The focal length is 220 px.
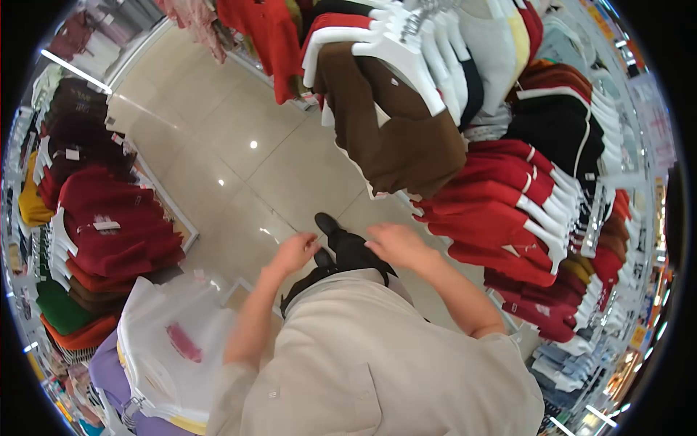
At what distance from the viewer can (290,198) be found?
1.445 meters

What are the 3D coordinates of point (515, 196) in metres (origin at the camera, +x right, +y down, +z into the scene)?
(0.373, -0.047, 0.379)

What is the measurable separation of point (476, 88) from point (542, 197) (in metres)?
0.296

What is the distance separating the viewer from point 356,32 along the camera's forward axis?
0.320 meters

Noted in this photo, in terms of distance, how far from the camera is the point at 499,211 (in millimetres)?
429

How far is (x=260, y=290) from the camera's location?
387 mm

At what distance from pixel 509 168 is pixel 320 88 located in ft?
1.684

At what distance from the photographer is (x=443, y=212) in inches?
24.13

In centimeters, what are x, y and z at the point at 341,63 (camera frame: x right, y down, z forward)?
(-0.4, -33.5, 39.9)

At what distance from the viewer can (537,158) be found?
1.211 feet

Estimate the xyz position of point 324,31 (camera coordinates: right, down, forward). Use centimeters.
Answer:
(-3.9, -39.7, 35.3)

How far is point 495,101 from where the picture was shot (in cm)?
39.3

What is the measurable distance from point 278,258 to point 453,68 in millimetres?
571

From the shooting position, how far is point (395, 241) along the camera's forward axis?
41.6 cm

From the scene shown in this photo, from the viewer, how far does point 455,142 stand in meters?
0.329
